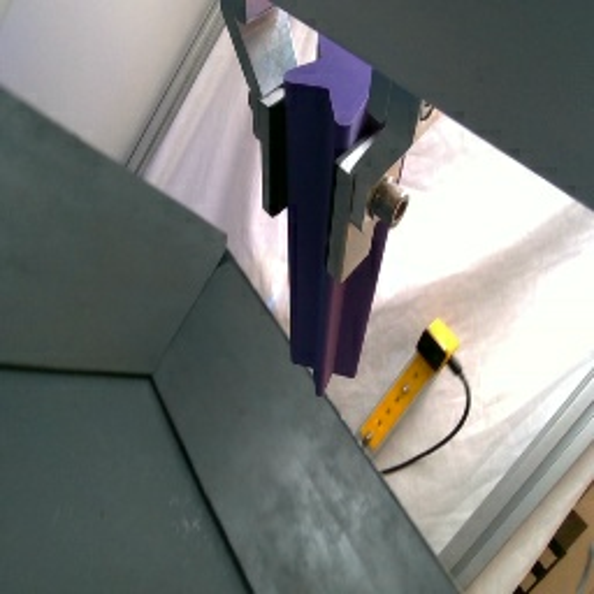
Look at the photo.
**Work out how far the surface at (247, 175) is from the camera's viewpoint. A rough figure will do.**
78 cm

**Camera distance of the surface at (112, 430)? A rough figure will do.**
42 cm

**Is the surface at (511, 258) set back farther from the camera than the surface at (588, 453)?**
Yes

